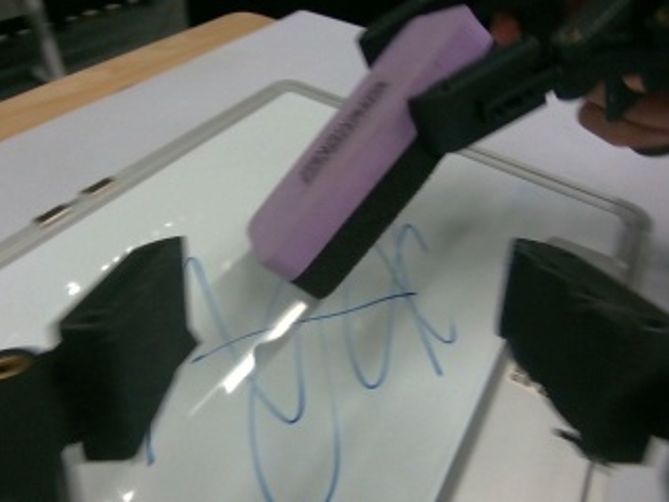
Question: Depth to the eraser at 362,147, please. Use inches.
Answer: 5.7 in.

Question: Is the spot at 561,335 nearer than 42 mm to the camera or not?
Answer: Nope.

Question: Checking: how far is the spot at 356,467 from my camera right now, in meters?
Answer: 0.177 m.

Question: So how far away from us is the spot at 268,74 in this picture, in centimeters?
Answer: 42.4 cm.

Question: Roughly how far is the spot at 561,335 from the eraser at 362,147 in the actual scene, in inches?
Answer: 3.4 in.

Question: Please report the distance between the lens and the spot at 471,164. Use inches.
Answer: 13.3 in.

